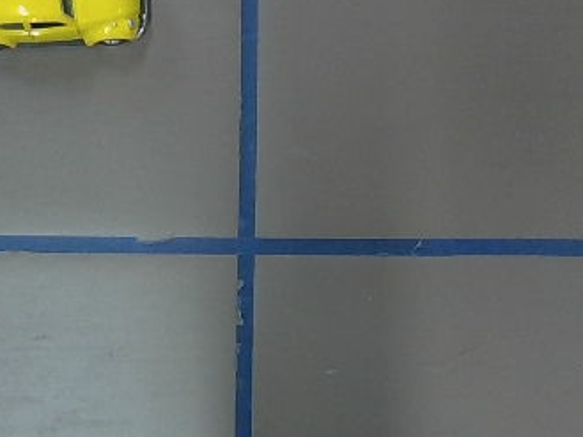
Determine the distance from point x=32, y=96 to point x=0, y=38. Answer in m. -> 0.039 metres
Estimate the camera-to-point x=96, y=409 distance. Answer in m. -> 0.473 metres
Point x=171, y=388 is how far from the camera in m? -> 0.478 metres
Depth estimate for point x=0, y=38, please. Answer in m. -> 0.445 metres
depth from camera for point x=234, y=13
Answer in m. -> 0.481 metres
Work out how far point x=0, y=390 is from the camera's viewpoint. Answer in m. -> 0.466 metres
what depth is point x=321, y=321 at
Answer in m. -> 0.487 metres
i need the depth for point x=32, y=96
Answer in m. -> 0.468 metres
